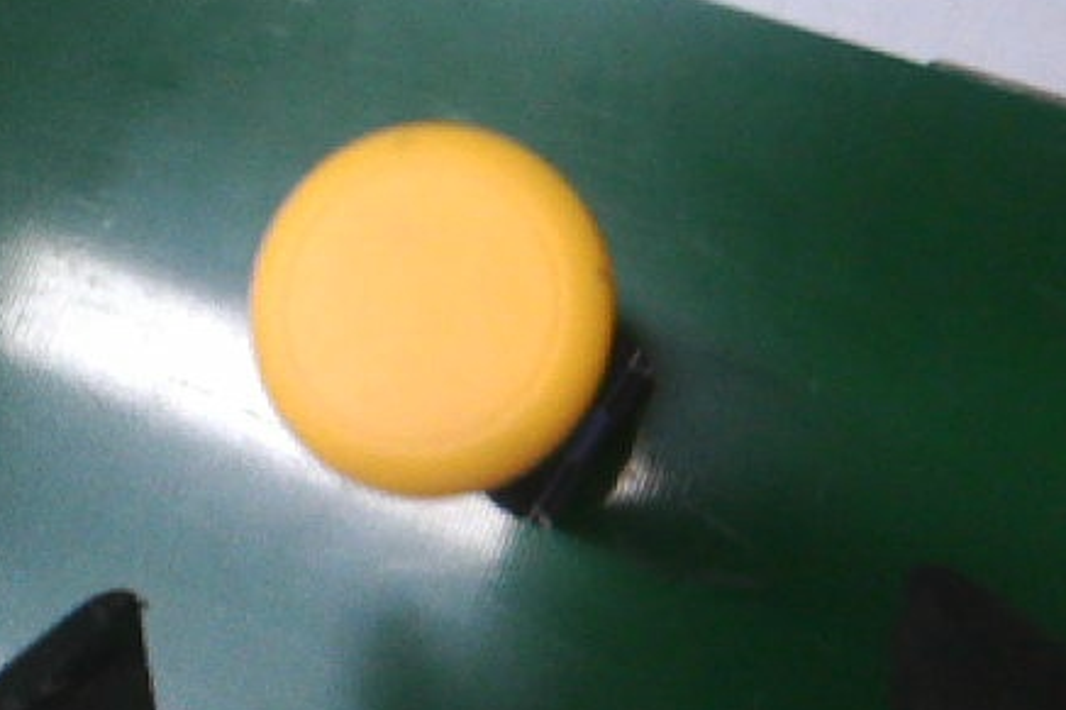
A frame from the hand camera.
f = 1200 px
(1) What depth does the camera see the yellow button at, in inches?
Solution: ~4.4 inches
(2) For a two-finger grasp, how wide is the yellow button, in inches?
Solution: ~1.4 inches
